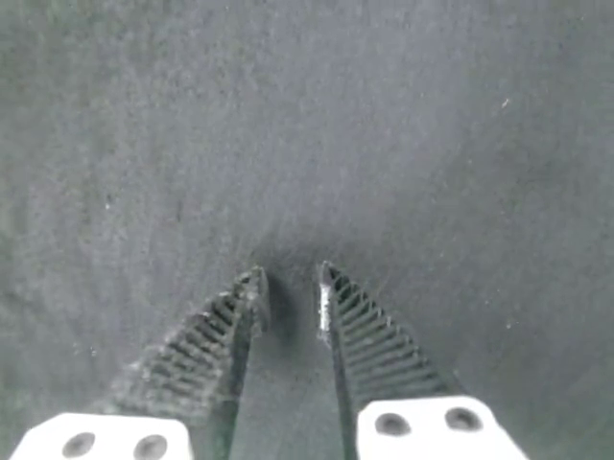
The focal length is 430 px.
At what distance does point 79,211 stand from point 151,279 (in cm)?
2.7

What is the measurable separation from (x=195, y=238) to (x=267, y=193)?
0.080 ft

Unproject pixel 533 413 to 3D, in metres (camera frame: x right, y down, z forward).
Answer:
(0.075, 0.061, 0.141)

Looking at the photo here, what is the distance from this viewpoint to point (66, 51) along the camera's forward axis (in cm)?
11.8

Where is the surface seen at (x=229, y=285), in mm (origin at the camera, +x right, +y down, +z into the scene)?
(-21, 18, 125)

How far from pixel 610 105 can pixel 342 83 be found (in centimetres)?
8.3

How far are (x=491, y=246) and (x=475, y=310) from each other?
21 millimetres

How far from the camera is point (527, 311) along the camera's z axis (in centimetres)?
13.8

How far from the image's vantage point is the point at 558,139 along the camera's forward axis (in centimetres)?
13.3

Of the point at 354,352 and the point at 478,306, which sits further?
the point at 478,306

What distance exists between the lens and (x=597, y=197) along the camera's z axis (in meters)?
0.14

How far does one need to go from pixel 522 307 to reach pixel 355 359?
76 millimetres

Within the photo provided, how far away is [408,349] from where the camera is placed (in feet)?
0.30

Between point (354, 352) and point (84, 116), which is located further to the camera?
point (84, 116)

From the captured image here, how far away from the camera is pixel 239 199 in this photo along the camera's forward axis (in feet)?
0.41

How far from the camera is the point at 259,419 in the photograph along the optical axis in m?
0.13

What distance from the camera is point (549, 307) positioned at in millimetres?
139

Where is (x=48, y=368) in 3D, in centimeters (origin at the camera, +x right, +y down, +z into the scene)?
(-7.3, 4.2, 12.6)

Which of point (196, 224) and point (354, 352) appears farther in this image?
point (196, 224)

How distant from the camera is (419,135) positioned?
0.13m

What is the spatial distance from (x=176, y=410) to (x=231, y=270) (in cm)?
5.1
